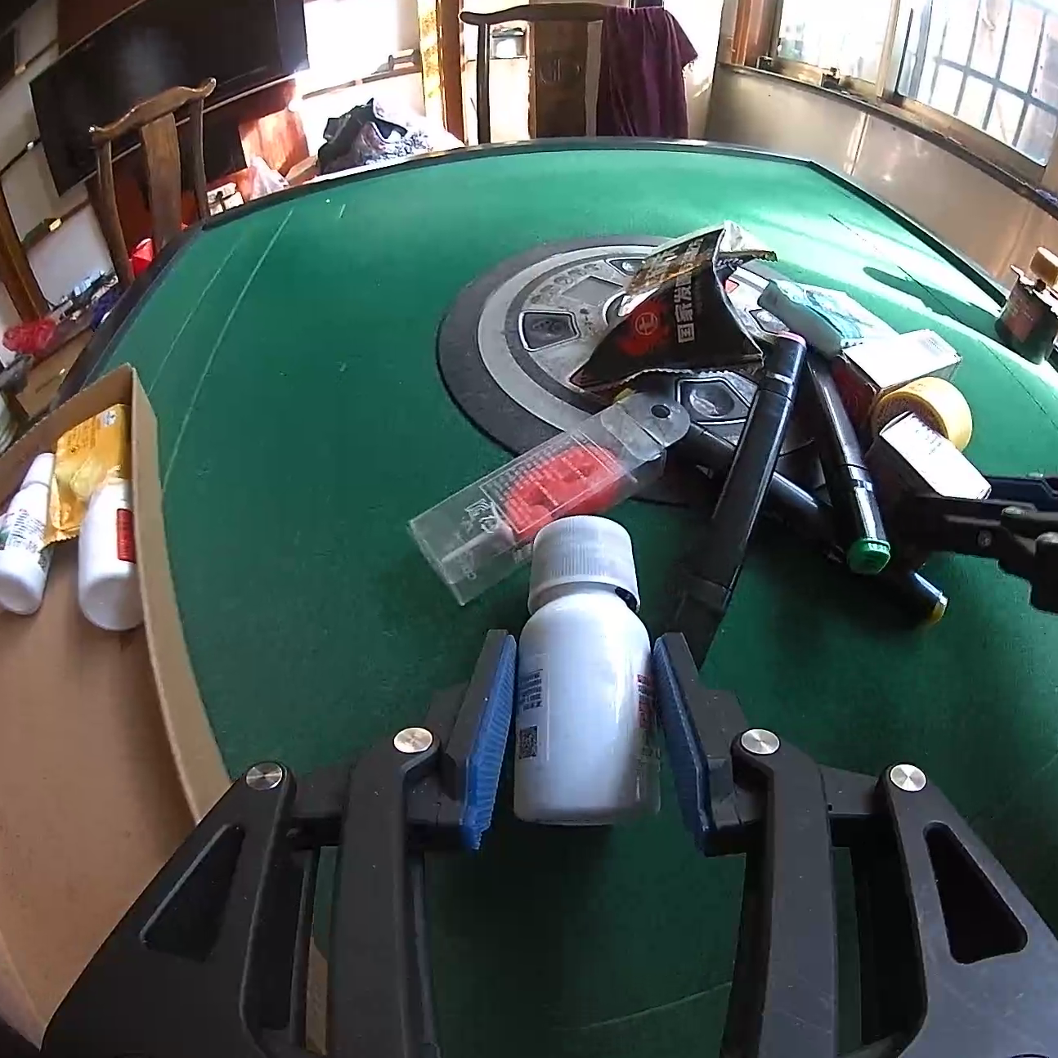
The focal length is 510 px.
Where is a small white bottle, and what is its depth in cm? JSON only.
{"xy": [586, 742], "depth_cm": 9.6}
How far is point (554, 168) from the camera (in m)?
0.414
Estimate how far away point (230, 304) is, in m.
0.273
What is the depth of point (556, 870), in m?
0.113
